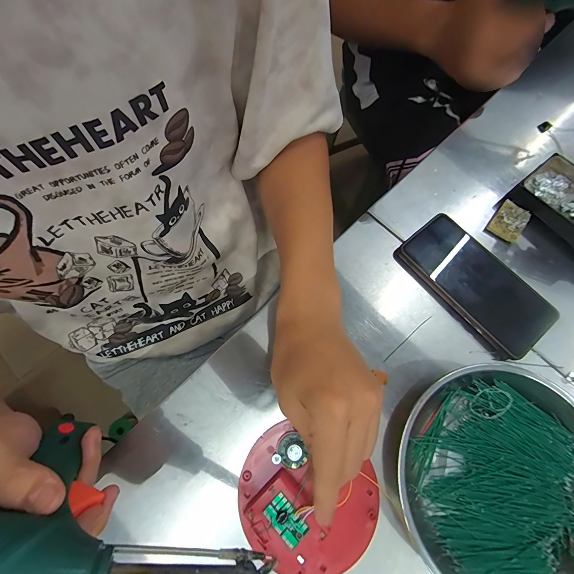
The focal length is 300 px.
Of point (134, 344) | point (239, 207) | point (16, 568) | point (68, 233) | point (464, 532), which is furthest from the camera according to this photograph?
point (134, 344)

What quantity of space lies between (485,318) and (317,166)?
238mm

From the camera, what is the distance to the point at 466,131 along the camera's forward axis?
0.575m

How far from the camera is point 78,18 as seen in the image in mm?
143

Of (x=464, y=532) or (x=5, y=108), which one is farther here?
(x=464, y=532)

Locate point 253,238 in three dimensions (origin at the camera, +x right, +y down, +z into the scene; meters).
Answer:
(-0.043, -0.064, 0.391)

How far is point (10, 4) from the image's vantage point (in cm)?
13.2

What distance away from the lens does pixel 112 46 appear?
15.9cm

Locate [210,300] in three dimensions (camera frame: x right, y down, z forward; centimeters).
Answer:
(-10.6, 1.9, 41.6)

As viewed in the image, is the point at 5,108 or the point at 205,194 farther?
the point at 205,194

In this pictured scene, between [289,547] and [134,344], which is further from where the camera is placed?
[134,344]

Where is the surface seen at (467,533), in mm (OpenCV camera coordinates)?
(157, 214, 262)

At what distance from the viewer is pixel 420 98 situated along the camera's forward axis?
2.028 ft

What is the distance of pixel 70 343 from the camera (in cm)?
38.1

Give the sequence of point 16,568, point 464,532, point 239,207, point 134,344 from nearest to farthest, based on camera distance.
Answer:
point 16,568 → point 464,532 → point 239,207 → point 134,344

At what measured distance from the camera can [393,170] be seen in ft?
2.102

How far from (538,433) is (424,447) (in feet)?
0.336

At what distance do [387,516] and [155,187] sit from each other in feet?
1.117

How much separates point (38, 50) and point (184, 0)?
0.268 feet

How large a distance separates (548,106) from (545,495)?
0.745m

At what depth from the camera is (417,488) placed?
0.276 meters

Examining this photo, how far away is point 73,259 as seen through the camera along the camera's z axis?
0.256 m

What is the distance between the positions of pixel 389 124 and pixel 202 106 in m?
0.560
